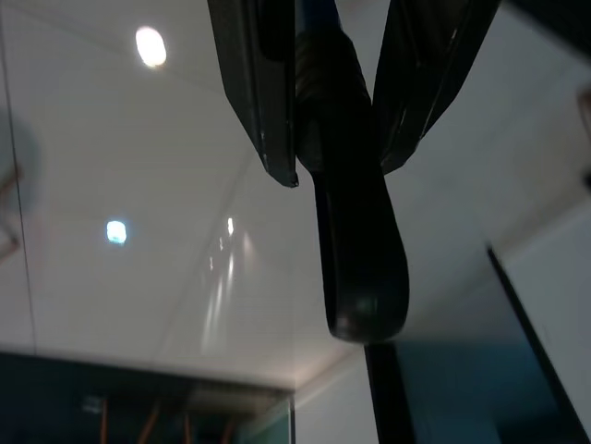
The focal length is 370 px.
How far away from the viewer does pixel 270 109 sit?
72 mm

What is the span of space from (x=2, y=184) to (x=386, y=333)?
3.690 feet

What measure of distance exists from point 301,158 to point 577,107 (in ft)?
3.422

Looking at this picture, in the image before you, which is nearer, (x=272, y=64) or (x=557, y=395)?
(x=272, y=64)

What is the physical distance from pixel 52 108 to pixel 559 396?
139.9cm

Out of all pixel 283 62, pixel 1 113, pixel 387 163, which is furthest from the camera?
pixel 1 113

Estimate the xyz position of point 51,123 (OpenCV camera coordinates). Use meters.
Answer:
(-0.561, -0.231, 0.828)

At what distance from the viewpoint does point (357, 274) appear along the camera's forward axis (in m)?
0.062

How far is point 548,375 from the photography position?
37.04 inches

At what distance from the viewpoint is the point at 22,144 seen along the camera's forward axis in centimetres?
84.7

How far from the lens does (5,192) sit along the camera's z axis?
91.1 cm

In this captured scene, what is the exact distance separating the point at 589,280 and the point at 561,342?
17.3 centimetres

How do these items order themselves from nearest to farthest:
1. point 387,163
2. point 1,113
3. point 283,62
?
point 283,62
point 387,163
point 1,113

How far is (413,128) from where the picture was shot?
7.9 cm

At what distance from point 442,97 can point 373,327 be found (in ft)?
0.155

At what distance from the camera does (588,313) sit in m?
0.892

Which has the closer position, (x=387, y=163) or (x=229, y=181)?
(x=387, y=163)

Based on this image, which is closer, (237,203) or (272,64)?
(272,64)

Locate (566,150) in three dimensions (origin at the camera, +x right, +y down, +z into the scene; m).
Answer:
(0.691, -0.190, 0.926)

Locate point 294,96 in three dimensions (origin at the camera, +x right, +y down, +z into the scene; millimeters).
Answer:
(0, -24, 70)

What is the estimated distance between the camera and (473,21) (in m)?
0.062

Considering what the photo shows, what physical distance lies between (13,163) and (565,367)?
4.762 feet

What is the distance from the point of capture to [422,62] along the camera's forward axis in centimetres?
6.7
